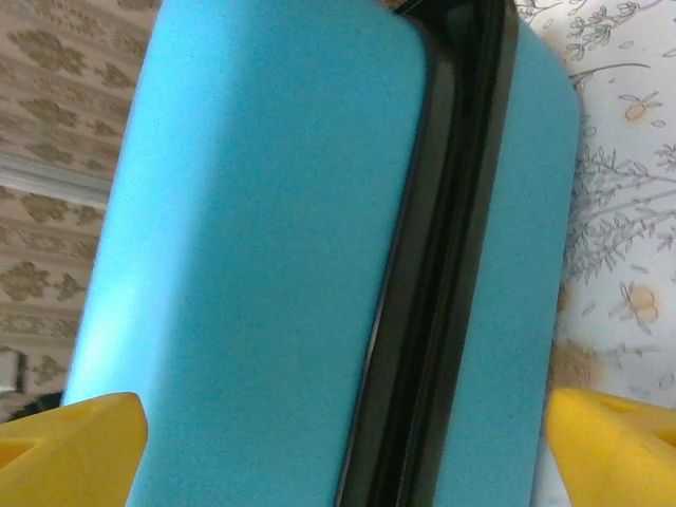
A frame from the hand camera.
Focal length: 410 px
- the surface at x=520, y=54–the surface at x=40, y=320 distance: 808 mm
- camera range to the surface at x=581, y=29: 248 mm
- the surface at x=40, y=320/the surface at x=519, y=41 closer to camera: The surface at x=519, y=41
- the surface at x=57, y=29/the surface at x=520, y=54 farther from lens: The surface at x=57, y=29
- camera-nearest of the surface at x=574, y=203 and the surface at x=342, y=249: The surface at x=342, y=249
